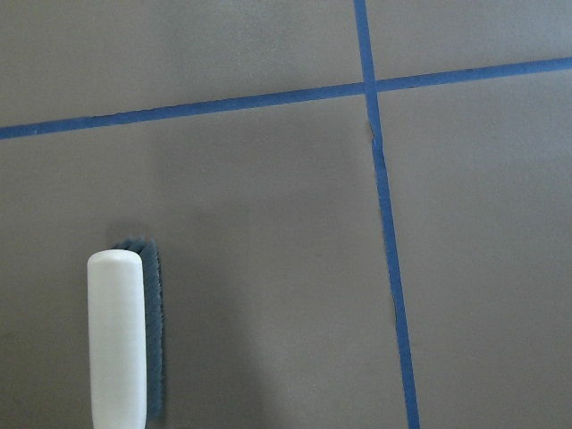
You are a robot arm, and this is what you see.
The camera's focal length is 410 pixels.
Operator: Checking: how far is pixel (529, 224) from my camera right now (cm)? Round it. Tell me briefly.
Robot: About 36 cm.
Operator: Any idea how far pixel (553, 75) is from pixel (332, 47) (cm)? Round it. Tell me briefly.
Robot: roughly 20 cm
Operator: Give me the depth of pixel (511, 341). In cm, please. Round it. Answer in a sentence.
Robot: It's about 36 cm away.
